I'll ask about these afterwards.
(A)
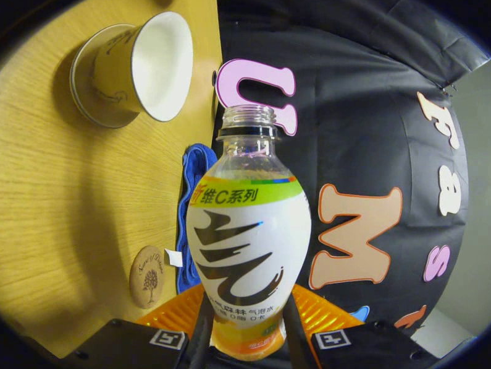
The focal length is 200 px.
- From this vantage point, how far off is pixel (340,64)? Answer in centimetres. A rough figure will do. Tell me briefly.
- The range from the camera to pixel (340,64) is 55 centimetres.
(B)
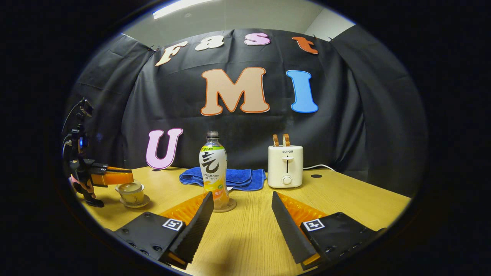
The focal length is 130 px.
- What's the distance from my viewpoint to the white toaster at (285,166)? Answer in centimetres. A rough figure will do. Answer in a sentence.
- In camera coordinates, the white toaster at (285,166) has a depth of 43 centimetres.
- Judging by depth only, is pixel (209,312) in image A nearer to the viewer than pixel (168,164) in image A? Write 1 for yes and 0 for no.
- 1
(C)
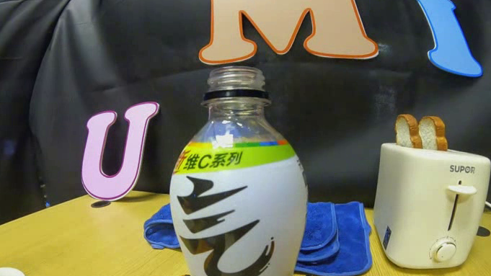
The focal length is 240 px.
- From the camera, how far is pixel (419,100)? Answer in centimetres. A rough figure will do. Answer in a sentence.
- From the viewpoint of this photo, pixel (419,100) is 39 centimetres away.
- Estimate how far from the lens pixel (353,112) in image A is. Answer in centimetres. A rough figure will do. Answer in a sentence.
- In camera coordinates, pixel (353,112) in image A has a depth of 55 centimetres.
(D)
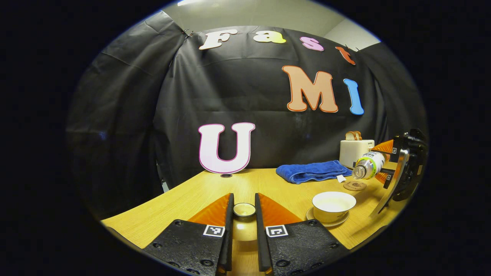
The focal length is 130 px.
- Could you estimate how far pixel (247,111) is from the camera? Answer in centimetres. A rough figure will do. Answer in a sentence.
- Relative to the camera, pixel (247,111) sits at a depth of 61 centimetres.
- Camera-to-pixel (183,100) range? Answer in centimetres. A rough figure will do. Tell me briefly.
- The photo places pixel (183,100) at a depth of 58 centimetres.
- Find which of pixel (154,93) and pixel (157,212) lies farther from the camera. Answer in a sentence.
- Comparing pixel (154,93) with pixel (157,212), the object at greater depth is pixel (154,93).
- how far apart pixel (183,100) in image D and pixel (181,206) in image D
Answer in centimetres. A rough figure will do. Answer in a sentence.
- Measured point to point, pixel (183,100) in image D and pixel (181,206) in image D are 58 centimetres apart.
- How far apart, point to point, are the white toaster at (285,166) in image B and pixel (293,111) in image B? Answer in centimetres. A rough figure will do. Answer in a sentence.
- As the crow flies, the white toaster at (285,166) in image B to pixel (293,111) in image B is 39 centimetres.
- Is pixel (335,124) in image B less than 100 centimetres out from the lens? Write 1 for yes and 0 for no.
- 1
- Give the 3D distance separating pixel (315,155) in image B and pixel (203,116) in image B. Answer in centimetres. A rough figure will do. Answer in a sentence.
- The real-world distance between pixel (315,155) in image B and pixel (203,116) in image B is approximately 69 centimetres.
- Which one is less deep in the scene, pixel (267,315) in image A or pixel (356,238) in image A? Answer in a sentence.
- Depth-wise, of pixel (267,315) in image A and pixel (356,238) in image A, the nearer is pixel (267,315) in image A.
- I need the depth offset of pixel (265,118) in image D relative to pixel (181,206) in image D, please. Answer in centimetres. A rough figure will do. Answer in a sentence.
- Subtracting the depth of pixel (181,206) in image D from that of pixel (265,118) in image D gives 39 centimetres.
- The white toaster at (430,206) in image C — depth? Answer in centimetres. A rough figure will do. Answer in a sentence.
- Seen from the camera, the white toaster at (430,206) in image C lies at a depth of 18 centimetres.
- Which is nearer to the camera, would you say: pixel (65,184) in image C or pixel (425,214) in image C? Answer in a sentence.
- Comparing how far pixel (65,184) in image C and pixel (425,214) in image C are from the camera, the nearer is pixel (425,214) in image C.
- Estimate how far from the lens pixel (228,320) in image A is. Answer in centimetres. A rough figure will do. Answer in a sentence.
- The estimated depth of pixel (228,320) in image A from the camera is 9 centimetres.
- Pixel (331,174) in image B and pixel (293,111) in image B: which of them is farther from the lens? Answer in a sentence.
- From the camera's viewpoint, the farther of pixel (331,174) in image B and pixel (293,111) in image B is pixel (293,111) in image B.
